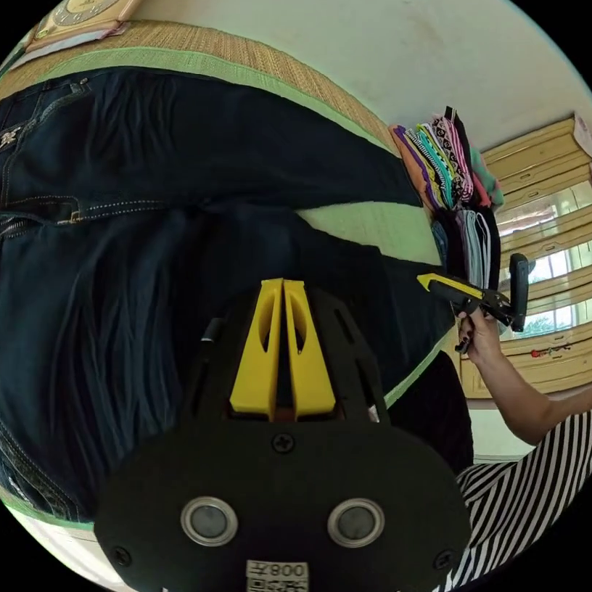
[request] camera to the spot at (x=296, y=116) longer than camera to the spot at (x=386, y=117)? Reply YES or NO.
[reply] NO.
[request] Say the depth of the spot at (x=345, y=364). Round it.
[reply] 8cm.
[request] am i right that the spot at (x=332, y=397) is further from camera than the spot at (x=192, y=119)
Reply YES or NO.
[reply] NO.
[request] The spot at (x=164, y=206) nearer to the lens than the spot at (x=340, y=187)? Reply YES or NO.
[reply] YES.
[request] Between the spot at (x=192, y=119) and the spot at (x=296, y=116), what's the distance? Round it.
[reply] 22cm.
